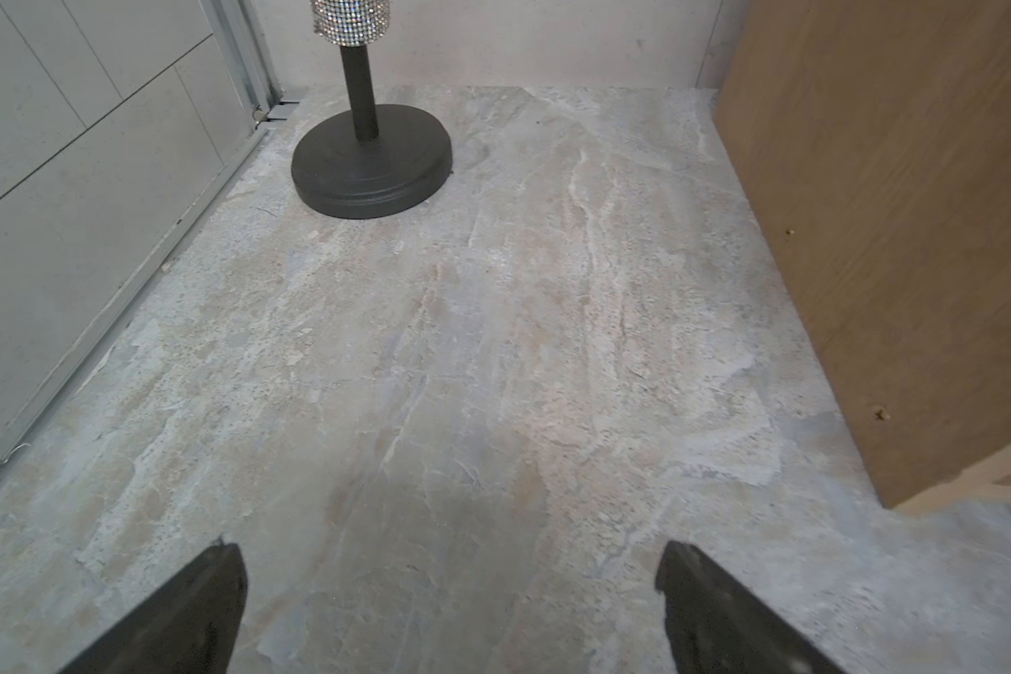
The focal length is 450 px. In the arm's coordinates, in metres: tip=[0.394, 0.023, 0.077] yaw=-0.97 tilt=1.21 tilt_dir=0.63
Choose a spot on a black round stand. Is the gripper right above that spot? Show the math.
Black round stand: at (372, 168)
Spot straight below the gripper: (474, 617)
Gap right in the image ≈ -0.061 m
Gap up in the image ≈ 0.228 m
Image right, in the arm's axes = (cos(yaw), sin(yaw)) = (cos(-0.97), sin(-0.97)) = (0.565, -0.825)
Image up, in the arm's axes = (-sin(yaw), cos(yaw)) = (0.825, 0.565)
Move = gap right × image right + gap up × image up = -0.061 × (0.565, -0.825) + 0.228 × (0.825, 0.565) = (0.154, 0.179) m
Target = tip + move = (0.394, 0.023) + (0.154, 0.179) = (0.548, 0.202) m
Length of the move = √(0.154² + 0.179²) = 0.236 m
Lined up (within 0.02 m)? 0.236 ≥ 0.02, so no
